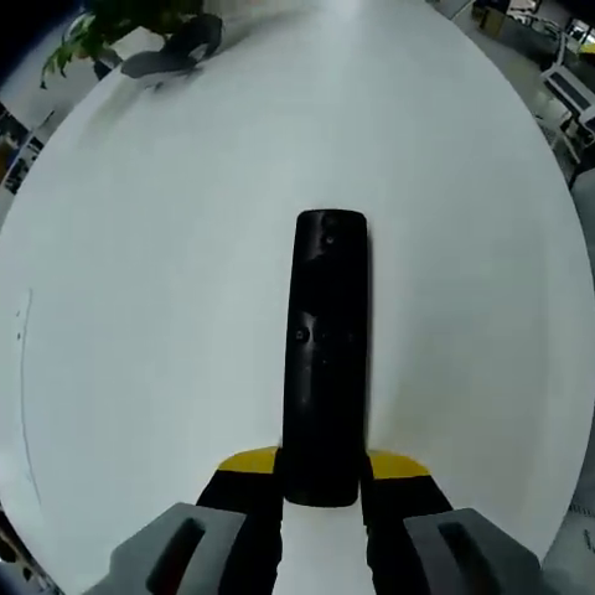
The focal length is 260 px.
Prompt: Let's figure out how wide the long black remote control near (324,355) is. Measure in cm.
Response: Around 3.7cm, I'd say.

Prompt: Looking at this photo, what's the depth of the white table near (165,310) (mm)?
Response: 147mm.

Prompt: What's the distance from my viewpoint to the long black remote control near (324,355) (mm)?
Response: I'd estimate 113mm.

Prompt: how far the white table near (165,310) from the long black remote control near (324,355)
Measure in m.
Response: It's about 0.110m.

